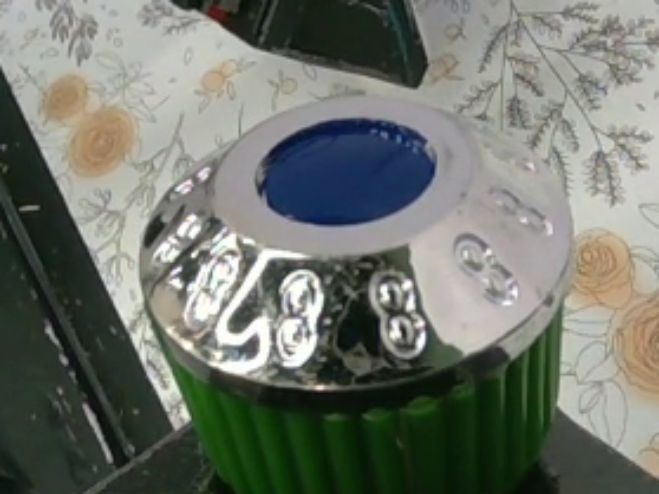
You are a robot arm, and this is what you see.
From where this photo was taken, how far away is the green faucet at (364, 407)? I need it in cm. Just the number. 7.4
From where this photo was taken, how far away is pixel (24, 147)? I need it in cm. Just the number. 49.6
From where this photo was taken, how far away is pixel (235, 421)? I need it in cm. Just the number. 8.1
